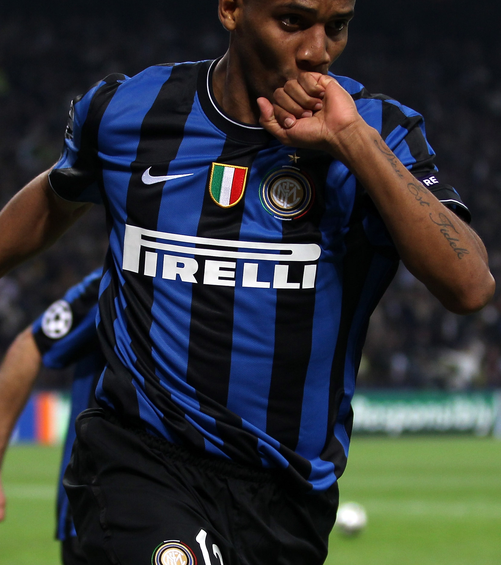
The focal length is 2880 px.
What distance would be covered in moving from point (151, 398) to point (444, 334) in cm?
5047

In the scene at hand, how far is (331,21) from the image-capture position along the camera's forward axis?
19.9 ft

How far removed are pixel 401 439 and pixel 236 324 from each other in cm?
4524

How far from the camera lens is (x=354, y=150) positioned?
5.84 meters

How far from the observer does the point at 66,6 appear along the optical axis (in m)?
64.8

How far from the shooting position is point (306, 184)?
6296mm

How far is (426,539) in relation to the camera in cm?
2432

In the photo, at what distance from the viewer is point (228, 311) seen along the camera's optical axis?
248 inches

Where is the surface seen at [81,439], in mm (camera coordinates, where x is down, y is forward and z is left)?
(360, 6589, 386)

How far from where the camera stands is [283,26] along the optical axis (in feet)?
20.0

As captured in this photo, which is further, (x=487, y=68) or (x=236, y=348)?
(x=487, y=68)

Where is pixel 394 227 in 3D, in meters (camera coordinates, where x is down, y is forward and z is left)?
(-0.11, 5.87, -0.29)

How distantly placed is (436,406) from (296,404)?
45985mm

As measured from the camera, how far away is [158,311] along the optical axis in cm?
641

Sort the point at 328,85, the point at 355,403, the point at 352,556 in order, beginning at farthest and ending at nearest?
the point at 355,403, the point at 352,556, the point at 328,85

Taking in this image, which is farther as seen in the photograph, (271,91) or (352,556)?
(352,556)

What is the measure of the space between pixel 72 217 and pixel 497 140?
2447 inches

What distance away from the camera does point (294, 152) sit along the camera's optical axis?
6320 millimetres

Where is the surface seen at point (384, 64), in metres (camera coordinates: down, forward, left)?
(-5.24, 69.32, -3.21)

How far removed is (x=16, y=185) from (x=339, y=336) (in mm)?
49274

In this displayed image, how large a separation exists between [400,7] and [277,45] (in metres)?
66.5

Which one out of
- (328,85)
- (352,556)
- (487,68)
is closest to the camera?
(328,85)

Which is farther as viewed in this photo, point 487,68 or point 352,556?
point 487,68
